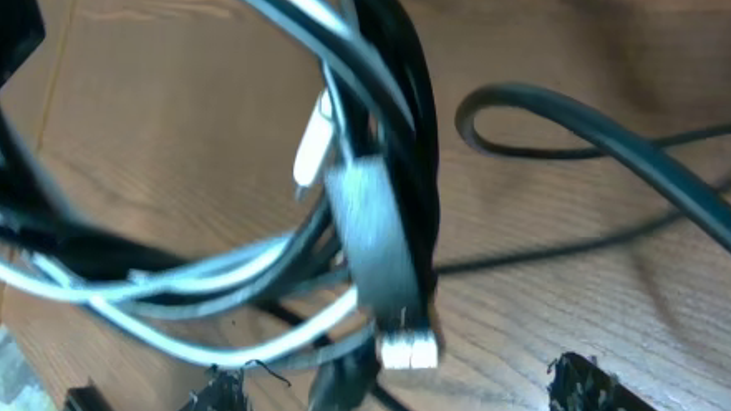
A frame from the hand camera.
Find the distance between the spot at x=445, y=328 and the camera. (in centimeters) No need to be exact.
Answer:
27
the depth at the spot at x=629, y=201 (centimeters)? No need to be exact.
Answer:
22
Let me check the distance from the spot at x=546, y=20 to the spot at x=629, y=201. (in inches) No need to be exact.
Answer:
4
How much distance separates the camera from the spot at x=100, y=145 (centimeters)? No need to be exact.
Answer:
63
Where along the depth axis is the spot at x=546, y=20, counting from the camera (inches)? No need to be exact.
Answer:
10
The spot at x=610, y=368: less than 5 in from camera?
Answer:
No.
